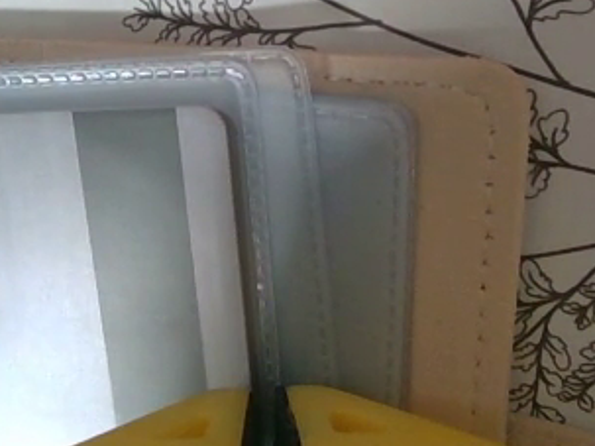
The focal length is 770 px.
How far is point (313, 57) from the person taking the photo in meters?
0.086

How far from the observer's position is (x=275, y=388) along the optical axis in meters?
0.095

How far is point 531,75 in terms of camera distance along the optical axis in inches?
3.16

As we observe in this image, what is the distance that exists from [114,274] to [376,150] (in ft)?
0.120

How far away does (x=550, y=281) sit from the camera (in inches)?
3.43

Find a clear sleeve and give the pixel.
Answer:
[287, 248]

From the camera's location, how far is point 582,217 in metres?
0.084

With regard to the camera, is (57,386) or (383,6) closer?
(383,6)

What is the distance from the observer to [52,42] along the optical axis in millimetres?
96

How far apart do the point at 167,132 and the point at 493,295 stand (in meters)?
0.041

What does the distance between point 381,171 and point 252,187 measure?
0.015 m

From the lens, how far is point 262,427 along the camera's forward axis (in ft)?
0.319

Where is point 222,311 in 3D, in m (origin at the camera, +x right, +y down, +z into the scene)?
(-0.009, 0.011, 0.095)

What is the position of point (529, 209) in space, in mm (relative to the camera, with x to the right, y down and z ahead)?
(25, -2, 85)

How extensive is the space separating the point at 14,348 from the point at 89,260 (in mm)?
19

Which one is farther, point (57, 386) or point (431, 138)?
point (57, 386)

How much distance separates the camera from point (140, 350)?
100 mm
